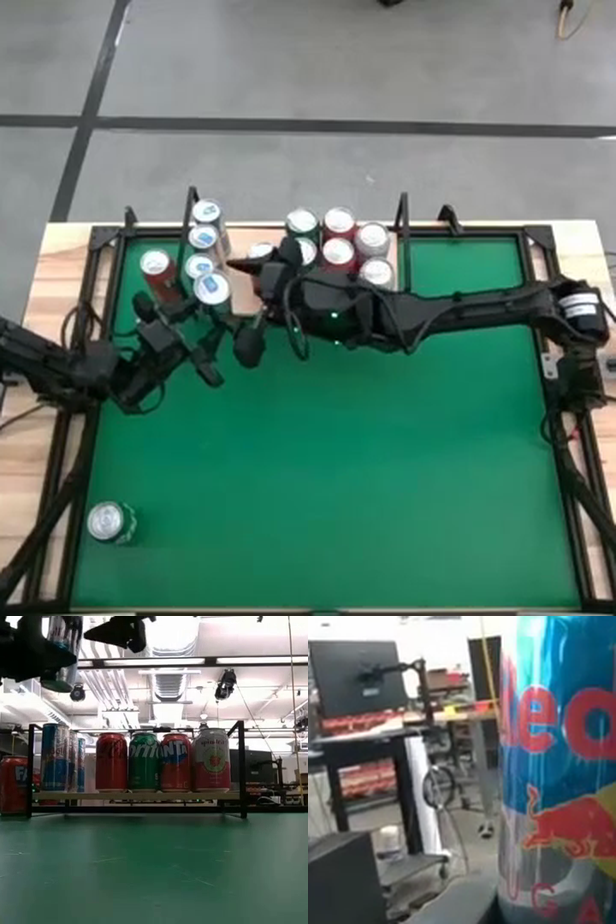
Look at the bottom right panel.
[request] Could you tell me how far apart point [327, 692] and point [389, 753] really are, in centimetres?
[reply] 57.1
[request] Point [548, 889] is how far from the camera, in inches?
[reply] 2.8
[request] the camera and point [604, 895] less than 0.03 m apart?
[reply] No
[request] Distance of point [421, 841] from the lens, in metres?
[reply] 3.783
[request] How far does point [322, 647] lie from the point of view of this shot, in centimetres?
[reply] 326.6
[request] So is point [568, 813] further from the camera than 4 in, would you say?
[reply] No
